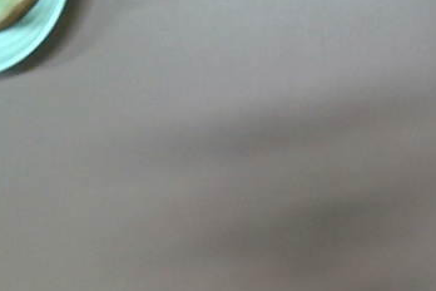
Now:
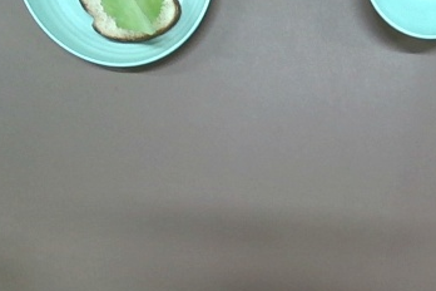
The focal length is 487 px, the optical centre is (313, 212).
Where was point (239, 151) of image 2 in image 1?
[204, 133]
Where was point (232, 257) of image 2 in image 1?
[244, 270]
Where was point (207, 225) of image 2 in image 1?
[198, 241]
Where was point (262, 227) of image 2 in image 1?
[269, 223]
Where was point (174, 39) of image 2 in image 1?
[52, 6]
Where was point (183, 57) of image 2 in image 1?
[76, 28]
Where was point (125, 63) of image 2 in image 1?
[5, 63]
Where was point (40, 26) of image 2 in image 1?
out of view
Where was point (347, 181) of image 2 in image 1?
[363, 128]
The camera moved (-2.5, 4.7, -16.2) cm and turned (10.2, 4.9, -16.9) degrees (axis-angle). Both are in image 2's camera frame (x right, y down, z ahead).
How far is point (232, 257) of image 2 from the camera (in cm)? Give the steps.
Match in image 1: (244, 270)
Lens distortion: small
Corrected for the turn = (244, 270) rotated by (-10.2, -4.9, 16.9) degrees = (170, 331)
Disparity in y = 331 − 257 = 74 px
Pixels from centre = 331 − 212 = 119 px
Depth = (focal length × move down − pixels from centre × move ahead) / disparity = (487 × 4.7 − 119 × (-16.2)) / 74 = (2288.9 − (-1927.8)) / 74 = 4216.7 / 74 = 57.0 cm
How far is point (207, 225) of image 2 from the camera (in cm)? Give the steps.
Match in image 1: (198, 241)
Lens distortion: small
Corrected for the turn = (198, 241) rotated by (-10.2, -4.9, 16.9) degrees = (134, 287)
Disparity in x = 134 − 207 = -73 px
Pixels from centre = 134 − 313 = -179 px
Depth = (focal length × move right − pixels from centre × move ahead) / disparity = (487 × (-2.5) − (-179) × (-16.2)) / (-73) = (-1217.5 − 2899.8) / (-73) = -4117.3 / (-73) = 56.4 cm
